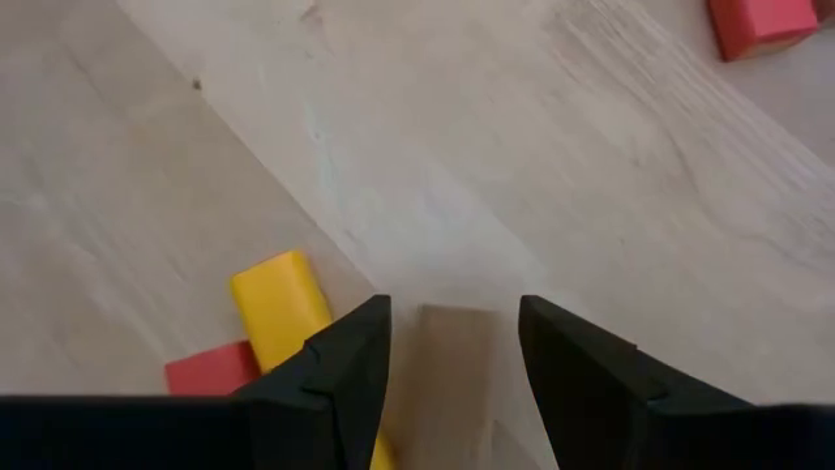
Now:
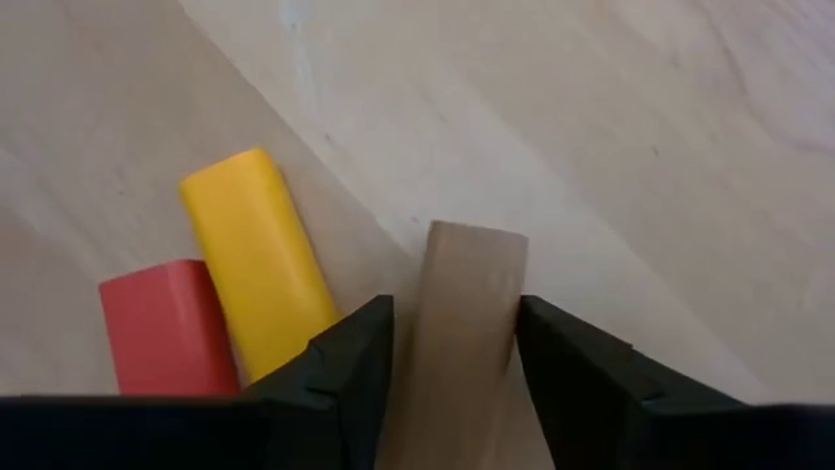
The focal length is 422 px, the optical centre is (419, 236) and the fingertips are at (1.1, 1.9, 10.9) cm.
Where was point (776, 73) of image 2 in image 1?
[722, 174]
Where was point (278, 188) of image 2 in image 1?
[311, 281]
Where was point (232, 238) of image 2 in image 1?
[270, 315]
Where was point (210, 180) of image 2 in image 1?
[257, 277]
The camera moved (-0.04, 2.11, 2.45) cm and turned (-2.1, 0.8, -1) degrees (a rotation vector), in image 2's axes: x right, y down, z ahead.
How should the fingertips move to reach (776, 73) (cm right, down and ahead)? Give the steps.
Same point in image 1: (722, 174)
Lens distortion: small
With the camera's turn undone = (722, 174) rotated by (2.1, -0.8, 1) degrees = (716, 164)
Disparity in y = 164 - 73 = 91 px
Pixels from centre = 164 - 236 = -72 px
Depth = (focal length × move down - pixels from centre × move ahead) / disparity = (422 × 2.11 - (-72) × 2.45) / 91 = (890.42 - (-176.4)) / 91 = 1066.82 / 91 = 11.7 cm
Right of the camera = (x - centre x) × depth / focal length = (776 - 419) × 11.7 / 422 = 9.9 cm
Down from the camera = (y - centre y) × depth / focal length = (73 - 236) × 11.7 / 422 = -4.5 cm
From the fingertips = (right, down, depth) - fingertips = (9.9, -4.5, 11.7) - (1.1, 1.9, 10.9) = (8.8, -6.4, 0.8) cm
Between the fingers? no
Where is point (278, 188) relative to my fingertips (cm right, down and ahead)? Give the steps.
Same point in image 1: (311, 281)
Lens distortion: small
With the camera's turn undone = (311, 281) rotated by (2.1, -0.8, 1) degrees = (304, 264)
Disparity in y = 264 - 188 = 76 px
Pixels from centre = 264 - 236 = 28 px
Depth = (focal length × move down - pixels from centre × move ahead) / disparity = (422 × 2.11 - 28 × 2.45) / 76 = (890.42 - 68.6) / 76 = 821.82 / 76 = 10.8 cm
Right of the camera = (x - centre x) × depth / focal length = (278 - 419) × 10.8 / 422 = -3.6 cm
Down from the camera = (y - centre y) × depth / focal length = (188 - 236) × 10.8 / 422 = -1.2 cm
From the fingertips = (right, down, depth) - fingertips = (-3.6, -1.2, 10.8) - (1.1, 1.9, 10.9) = (-4.7, -3.1, -0.1) cm
Between the fingers? no
